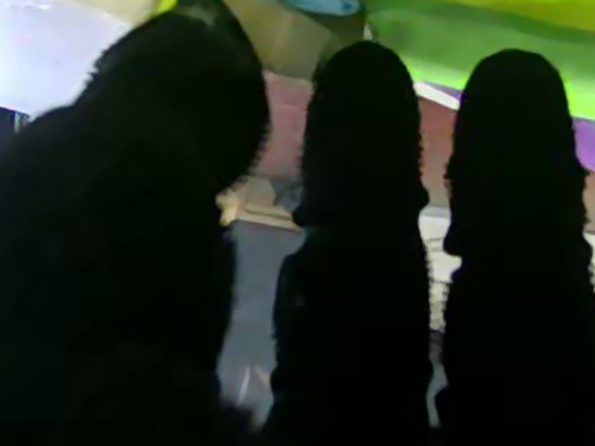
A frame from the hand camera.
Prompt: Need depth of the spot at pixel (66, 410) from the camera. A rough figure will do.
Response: 0.06 metres.

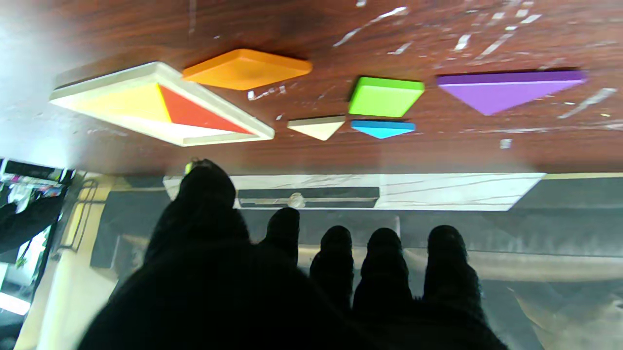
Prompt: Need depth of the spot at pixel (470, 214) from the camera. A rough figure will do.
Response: 0.54 metres.

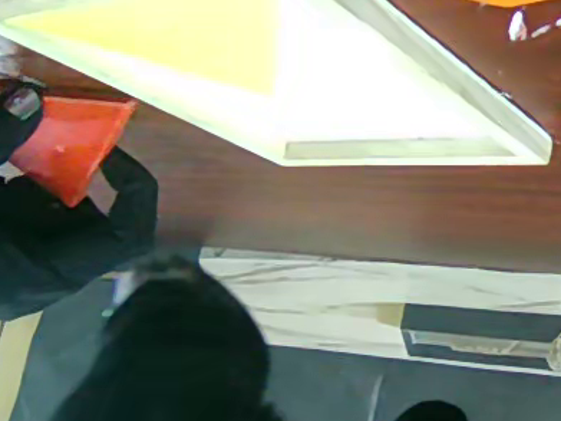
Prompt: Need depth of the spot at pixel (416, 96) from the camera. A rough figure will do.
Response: 0.28 metres.

